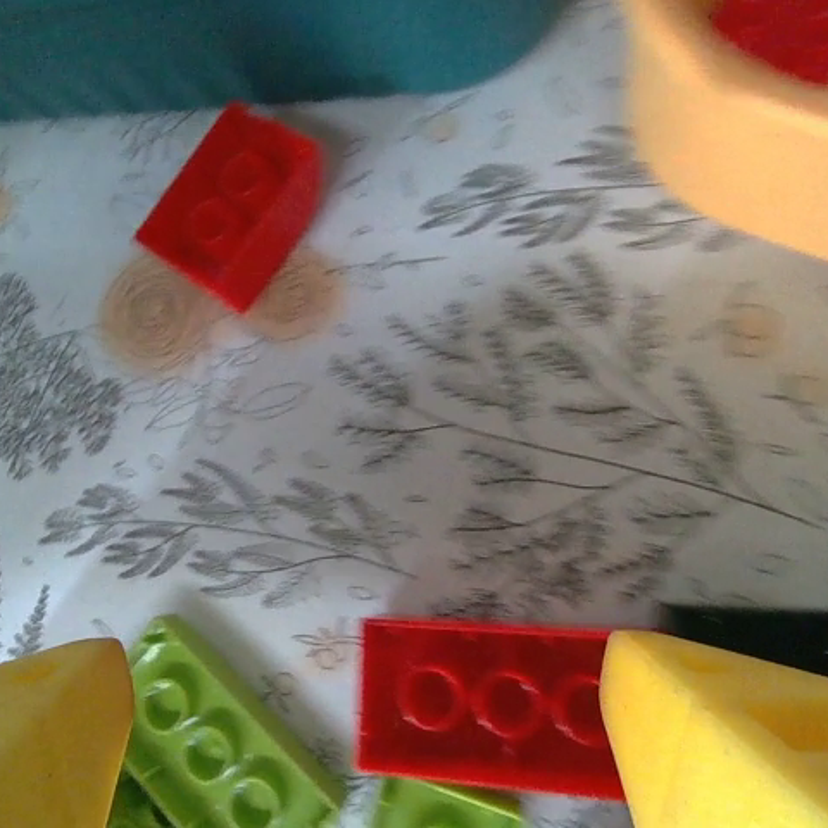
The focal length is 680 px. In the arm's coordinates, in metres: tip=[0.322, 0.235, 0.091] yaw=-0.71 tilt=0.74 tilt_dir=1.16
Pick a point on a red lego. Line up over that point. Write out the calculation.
Red lego: pixel (490, 704)
Going straight down, the gripper lands at: (432, 642)
Gap right in the picture ≈ 0.011 m
Gap up in the picture ≈ -0.013 m
Picture right, in the arm's axes = (cos(yaw), sin(yaw)) = (cos(-0.71), sin(-0.71)) = (0.758, -0.652)
Picture up, in the arm's axes = (-sin(yaw), cos(yaw)) = (0.652, 0.758)
Move = gap right × picture right + gap up × picture up = 0.011 × (0.758, -0.652) + (-0.013) × (0.652, 0.758) = (0.000, -0.017) m
New position = tip + move = (0.322, 0.235) + (0.000, -0.017) = (0.322, 0.218) m
Distance to move = √(0.000² + (-0.017)²) = 0.017 m
Lined up before moving (within 0.02 m)? 0.017 < 0.02, so yes
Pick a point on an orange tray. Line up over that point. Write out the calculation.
Orange tray: pixel (770, 156)
Going straight down, the gripper lands at: (432, 642)
Gap right in the picture ≈ 0.071 m
Gap up in the picture ≈ 0.086 m
Picture right, in the arm's axes = (cos(yaw), sin(yaw)) = (cos(-0.71), sin(-0.71)) = (0.758, -0.652)
Picture up, in the arm's axes = (-sin(yaw), cos(yaw)) = (0.652, 0.758)
Move = gap right × picture right + gap up × picture up = 0.071 × (0.758, -0.652) + 0.086 × (0.652, 0.758) = (0.110, 0.019) m
New position = tip + move = (0.322, 0.235) + (0.110, 0.019) = (0.432, 0.254) m
Distance to move = √(0.110² + 0.019²) = 0.112 m
Lined up before moving (within 0.02 m)? 0.112 ≥ 0.02, so no
